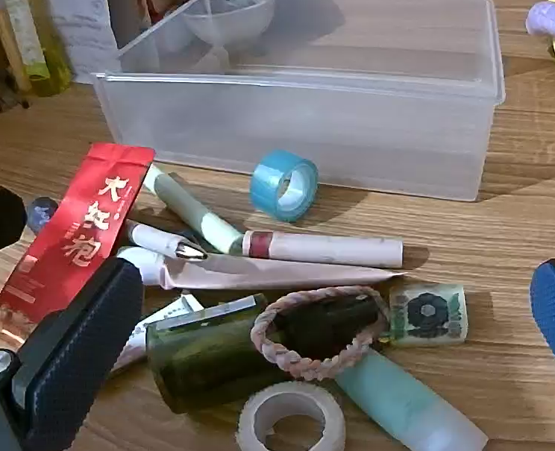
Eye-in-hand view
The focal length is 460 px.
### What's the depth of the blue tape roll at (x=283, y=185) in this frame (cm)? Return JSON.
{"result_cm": 26.0}

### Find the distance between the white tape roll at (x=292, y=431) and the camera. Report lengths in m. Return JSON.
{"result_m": 0.181}

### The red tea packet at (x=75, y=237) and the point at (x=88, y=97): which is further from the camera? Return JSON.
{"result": "point at (x=88, y=97)"}

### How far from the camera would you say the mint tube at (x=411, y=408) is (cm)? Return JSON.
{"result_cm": 16.4}

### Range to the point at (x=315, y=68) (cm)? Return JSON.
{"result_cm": 39.4}

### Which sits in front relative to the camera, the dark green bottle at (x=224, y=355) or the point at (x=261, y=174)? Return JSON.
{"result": "dark green bottle at (x=224, y=355)"}

